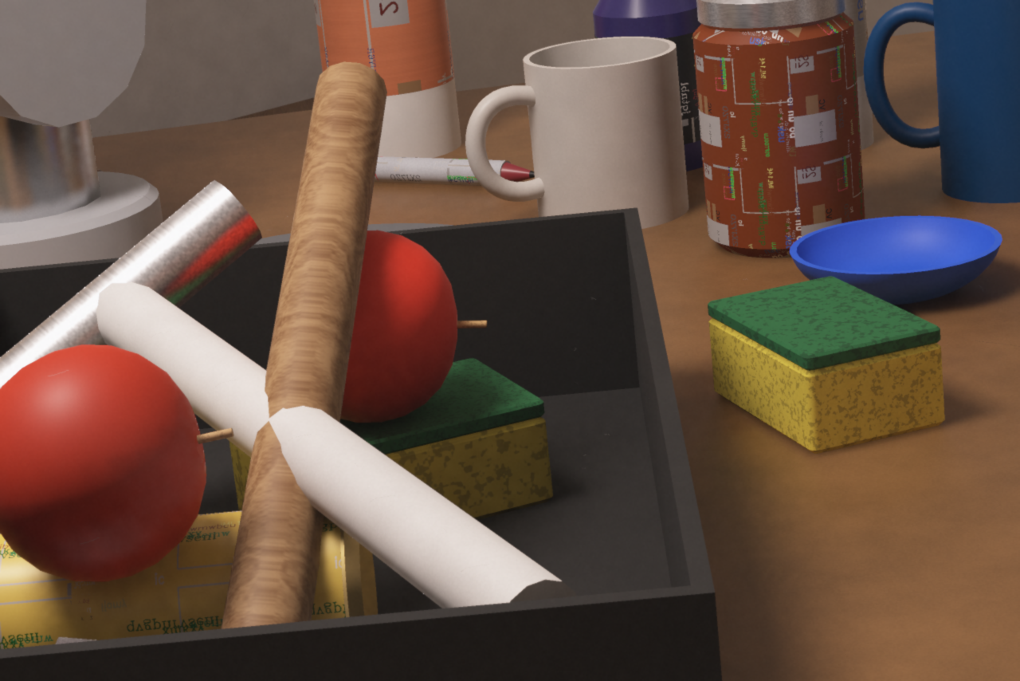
[request] Hey, which is nearer the camera, the jar at [777, 121] or the marker at [441, 171]?
[reply] jar
[request] Quick check: how far is the sponge at [827, 363] from the marker at [441, 171], in cm?
[reply] 49.3
[request] At what distance from the camera does the sponge at [827, 363] appear, in cm?
[reply] 88.2
[request] How far away from the viewer does pixel [103, 526] sit, in cm?
[reply] 67.2
[request] need distance the jar at [777, 121] to pixel [802, 233]
Measure in cm.
[reply] 5.4
[request] Now determine: pixel [877, 238] or the hammer at [304, 433], which is farther from the camera?
[reply] pixel [877, 238]
[request] Tell me the distance from the viewpoint to pixel [304, 428]. Measure in cm.
[reply] 72.6
[request] How much distance separates the camera from pixel [778, 151], in cm?
[reply] 112.1
